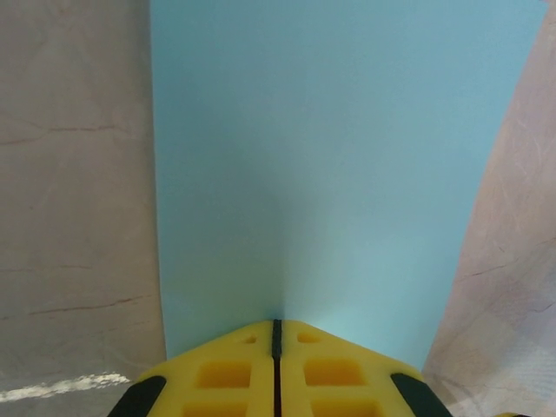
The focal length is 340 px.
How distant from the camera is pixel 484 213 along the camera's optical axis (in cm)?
11.8

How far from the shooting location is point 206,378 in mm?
71

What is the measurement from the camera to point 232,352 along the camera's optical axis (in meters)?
0.072

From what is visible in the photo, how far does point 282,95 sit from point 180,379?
57 mm

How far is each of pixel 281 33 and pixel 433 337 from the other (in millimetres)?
131

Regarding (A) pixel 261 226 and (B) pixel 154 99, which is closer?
(B) pixel 154 99

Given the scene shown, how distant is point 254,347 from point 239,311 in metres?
0.012

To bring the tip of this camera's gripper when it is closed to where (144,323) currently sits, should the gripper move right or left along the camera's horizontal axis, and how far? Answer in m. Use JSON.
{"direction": "left", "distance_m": 0.028}

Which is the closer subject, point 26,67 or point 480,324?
point 26,67

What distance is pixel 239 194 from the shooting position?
2.78 inches

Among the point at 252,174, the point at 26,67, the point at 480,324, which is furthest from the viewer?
the point at 480,324

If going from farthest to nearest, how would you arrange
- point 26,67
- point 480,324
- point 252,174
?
point 480,324 > point 252,174 > point 26,67

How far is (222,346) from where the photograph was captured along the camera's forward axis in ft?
0.244

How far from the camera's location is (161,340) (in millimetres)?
77

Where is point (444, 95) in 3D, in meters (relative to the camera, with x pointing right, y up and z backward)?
(0.044, 0.029, -0.086)

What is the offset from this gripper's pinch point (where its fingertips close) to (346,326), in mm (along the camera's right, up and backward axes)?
(22, -1, -14)

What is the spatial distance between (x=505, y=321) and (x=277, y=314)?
0.462ft

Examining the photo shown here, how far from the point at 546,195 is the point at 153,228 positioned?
0.486 feet

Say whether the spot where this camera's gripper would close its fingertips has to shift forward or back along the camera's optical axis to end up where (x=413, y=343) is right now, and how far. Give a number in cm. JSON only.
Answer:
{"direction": "forward", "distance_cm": 4.0}

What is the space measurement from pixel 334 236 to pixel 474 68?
5.6cm

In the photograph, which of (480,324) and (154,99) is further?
(480,324)

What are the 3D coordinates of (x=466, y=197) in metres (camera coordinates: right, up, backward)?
(0.062, 0.004, -0.109)

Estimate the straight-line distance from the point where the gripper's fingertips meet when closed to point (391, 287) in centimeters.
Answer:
4.2

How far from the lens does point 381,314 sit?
0.113m

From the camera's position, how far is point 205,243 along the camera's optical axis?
7.2cm

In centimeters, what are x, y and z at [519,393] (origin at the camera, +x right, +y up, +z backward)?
(16.9, -12.6, -23.2)

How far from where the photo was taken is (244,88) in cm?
6.2
